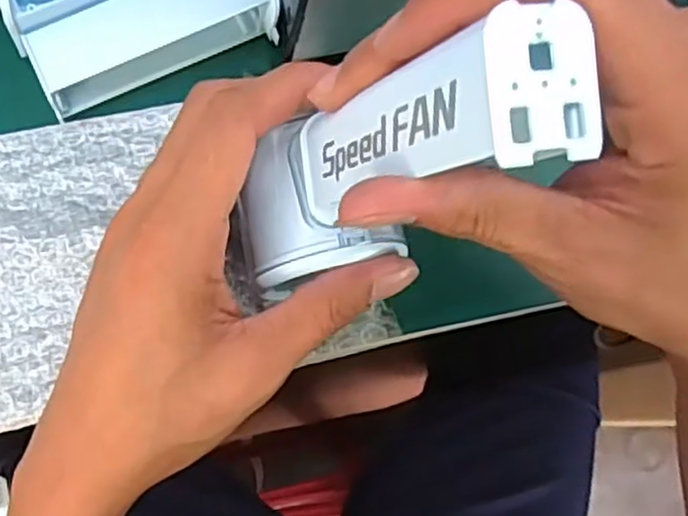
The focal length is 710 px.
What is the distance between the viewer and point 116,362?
0.218 metres

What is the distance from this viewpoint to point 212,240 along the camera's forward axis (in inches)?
8.44

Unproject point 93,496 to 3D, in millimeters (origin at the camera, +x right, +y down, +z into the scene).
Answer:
(-84, 80, 221)

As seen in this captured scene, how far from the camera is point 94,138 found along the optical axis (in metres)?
0.290

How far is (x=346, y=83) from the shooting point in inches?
8.22

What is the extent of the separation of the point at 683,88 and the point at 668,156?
16 mm

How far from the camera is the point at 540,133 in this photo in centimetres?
15.7

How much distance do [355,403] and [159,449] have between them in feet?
1.688

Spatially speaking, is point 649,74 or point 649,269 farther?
point 649,269

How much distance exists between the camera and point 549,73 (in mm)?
158

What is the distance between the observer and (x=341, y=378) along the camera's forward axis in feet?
2.364

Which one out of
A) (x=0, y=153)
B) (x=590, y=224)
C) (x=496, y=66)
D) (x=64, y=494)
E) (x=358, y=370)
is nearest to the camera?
(x=496, y=66)

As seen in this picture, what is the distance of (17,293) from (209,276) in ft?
0.345

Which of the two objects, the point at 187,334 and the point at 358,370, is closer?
the point at 187,334

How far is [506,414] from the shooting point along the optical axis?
56.1cm

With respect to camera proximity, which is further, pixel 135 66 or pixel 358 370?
pixel 358 370

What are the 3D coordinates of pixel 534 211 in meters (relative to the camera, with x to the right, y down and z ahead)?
(0.047, -0.011, 0.194)

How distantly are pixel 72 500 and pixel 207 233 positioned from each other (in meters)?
0.102

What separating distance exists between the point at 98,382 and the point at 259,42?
168 mm

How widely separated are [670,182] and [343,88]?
0.283ft

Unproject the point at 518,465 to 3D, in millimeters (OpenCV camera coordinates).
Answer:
(121, 149, 523)

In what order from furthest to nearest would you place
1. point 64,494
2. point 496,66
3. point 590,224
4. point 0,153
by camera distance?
1. point 0,153
2. point 64,494
3. point 590,224
4. point 496,66

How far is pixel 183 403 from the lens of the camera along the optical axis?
0.219 metres
